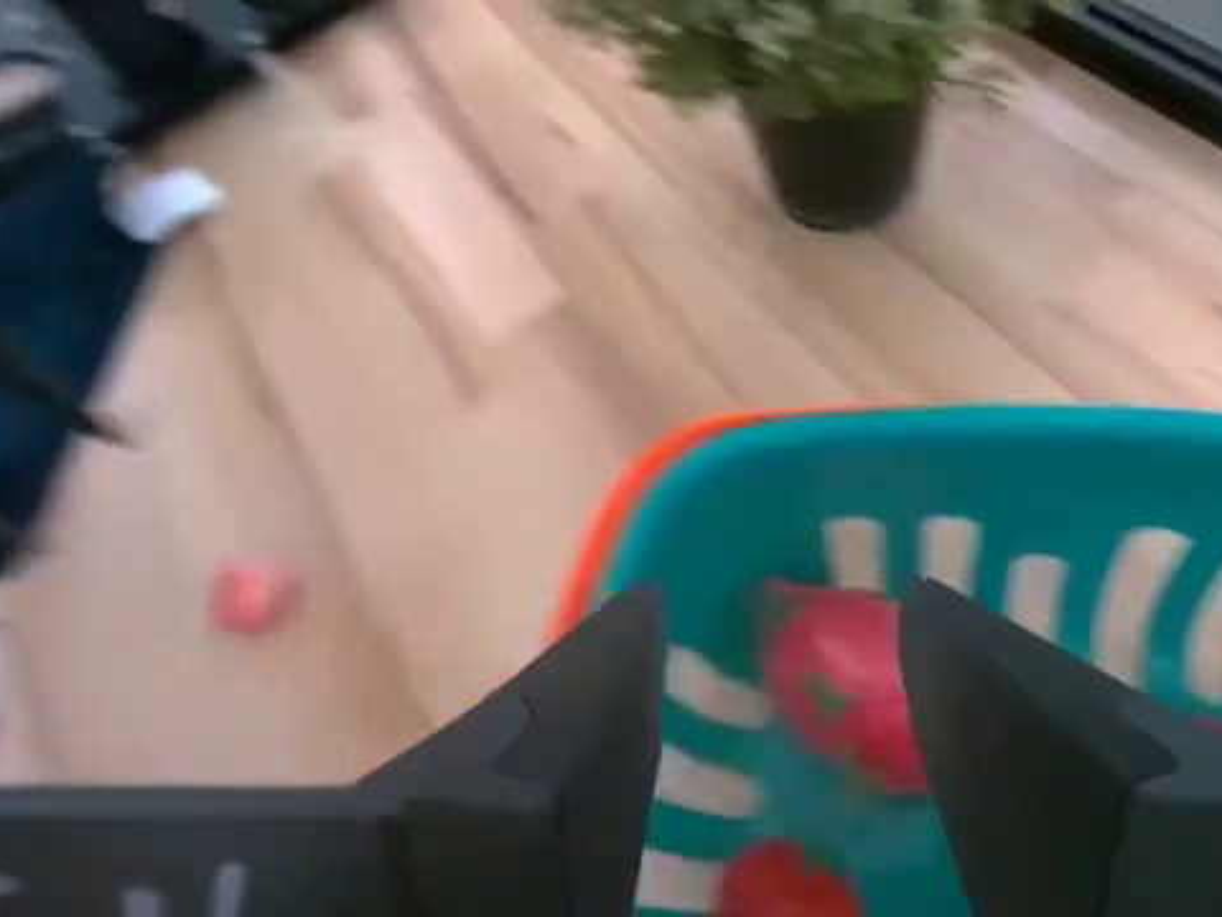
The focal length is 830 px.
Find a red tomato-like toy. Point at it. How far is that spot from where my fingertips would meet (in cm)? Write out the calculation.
Where the fingertips would meet: at (796, 603), depth ~ 10.9 cm
Red tomato-like toy: at (833, 671), depth ~ 22.1 cm
Ahead = object depth - fingertip depth = 22.1 - 10.9 = 11.2 cm
Right of the fingertips ~ 2.1 cm
Down from the fingertips ~ 3.7 cm
Distance = sqrt(ahead**2 + right**2 + down**2) = sqrt(11.2**2 + 2.1**2 + 3.7**2) = 12.0 cm
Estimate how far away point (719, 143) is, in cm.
40.0
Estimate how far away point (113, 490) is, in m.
0.370
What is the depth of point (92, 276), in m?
0.431
